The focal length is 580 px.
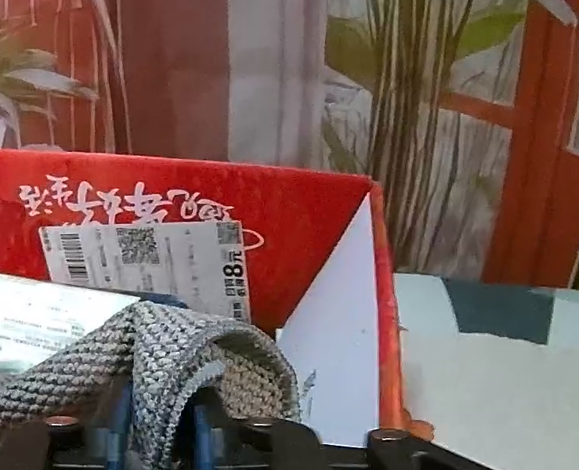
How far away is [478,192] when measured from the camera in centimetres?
55.7

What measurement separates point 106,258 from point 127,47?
0.286 metres

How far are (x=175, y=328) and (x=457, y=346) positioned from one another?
0.308m

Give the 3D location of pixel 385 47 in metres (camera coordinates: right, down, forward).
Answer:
(0.093, -0.168, 0.512)

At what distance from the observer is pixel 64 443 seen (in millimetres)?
85

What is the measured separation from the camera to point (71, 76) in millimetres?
561

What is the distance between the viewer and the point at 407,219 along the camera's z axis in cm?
58.6

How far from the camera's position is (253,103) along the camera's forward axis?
0.556m

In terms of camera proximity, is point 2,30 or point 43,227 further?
point 2,30

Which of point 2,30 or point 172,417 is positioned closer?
point 172,417

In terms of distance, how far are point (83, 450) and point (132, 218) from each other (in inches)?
10.00

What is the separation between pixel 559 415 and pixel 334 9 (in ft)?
1.235

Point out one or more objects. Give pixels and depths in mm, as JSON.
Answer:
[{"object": "open red box", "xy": [381, 336], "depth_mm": 198}, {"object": "counter", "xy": [577, 414], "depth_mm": 336}]

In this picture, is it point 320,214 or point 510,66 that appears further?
point 510,66

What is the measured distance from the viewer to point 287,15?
511 mm

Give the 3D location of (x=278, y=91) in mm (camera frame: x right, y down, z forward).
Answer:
(-7, -135, 546)

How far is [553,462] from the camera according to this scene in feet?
0.987

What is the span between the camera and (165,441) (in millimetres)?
114
